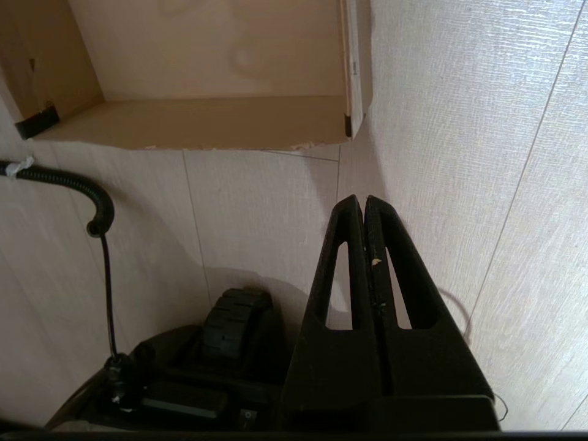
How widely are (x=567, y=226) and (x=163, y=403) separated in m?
0.49

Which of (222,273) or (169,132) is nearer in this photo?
(169,132)

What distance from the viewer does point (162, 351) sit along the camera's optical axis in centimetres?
56.9

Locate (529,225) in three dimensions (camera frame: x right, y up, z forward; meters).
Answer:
(0.273, -0.005, 0.435)

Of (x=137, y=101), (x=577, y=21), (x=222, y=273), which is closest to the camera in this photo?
(x=577, y=21)

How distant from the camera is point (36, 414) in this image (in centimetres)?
116.1

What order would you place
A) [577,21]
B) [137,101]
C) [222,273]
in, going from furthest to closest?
[222,273] > [137,101] > [577,21]

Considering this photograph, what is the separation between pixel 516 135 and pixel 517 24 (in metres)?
0.11

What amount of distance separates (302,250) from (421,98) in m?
0.26

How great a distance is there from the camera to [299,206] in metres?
0.51

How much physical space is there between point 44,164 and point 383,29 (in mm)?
507

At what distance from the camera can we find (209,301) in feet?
2.20

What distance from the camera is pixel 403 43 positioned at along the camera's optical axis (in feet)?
1.23

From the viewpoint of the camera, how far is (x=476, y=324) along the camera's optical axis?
1.758 feet

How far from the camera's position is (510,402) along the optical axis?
0.60 metres

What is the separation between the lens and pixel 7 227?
0.71 meters

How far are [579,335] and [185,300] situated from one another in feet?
1.97

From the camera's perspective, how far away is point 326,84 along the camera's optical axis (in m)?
0.41

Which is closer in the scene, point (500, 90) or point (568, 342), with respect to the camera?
point (500, 90)

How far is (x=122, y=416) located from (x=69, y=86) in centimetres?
35.8

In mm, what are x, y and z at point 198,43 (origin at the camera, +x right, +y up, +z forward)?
(-99, 185, 423)

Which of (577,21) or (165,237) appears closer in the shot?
(577,21)

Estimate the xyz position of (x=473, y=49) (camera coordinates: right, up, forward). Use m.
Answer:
(0.169, 0.161, 0.357)
